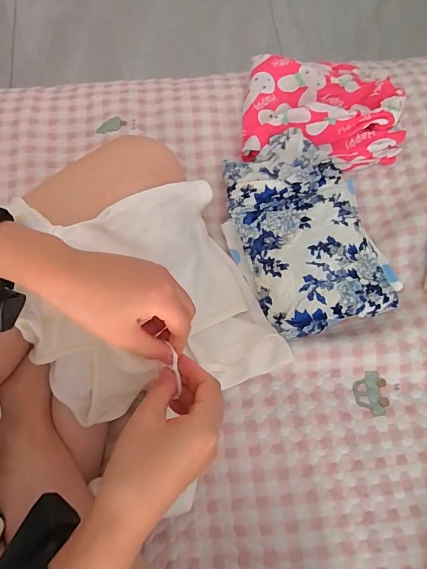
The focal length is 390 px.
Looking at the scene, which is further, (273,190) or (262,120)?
(262,120)

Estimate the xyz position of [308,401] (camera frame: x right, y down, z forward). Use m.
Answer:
(0.105, 0.129, 0.446)

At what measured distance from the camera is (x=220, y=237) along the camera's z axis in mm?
488

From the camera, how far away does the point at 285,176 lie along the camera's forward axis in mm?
449

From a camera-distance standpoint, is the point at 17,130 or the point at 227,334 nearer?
the point at 227,334

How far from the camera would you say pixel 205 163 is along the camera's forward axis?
1.677 ft

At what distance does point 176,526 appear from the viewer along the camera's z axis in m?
0.41

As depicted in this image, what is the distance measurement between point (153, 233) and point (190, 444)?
200 mm

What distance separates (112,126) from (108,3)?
968 mm

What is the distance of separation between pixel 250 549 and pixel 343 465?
0.13 meters

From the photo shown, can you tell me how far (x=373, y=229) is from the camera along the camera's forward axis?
1.658 ft

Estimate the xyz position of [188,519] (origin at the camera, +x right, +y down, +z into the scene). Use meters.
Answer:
(-0.027, 0.240, 0.414)

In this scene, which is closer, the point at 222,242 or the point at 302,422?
the point at 302,422

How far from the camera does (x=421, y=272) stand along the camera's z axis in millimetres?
495

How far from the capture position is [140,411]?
29.3 centimetres

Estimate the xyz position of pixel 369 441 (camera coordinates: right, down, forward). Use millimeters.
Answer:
(167, 167, 436)

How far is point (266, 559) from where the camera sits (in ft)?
1.32

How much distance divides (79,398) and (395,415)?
34.1 centimetres

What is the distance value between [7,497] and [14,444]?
0.144 feet

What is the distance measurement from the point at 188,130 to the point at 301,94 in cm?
17.0

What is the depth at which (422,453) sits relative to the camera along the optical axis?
1.448 ft
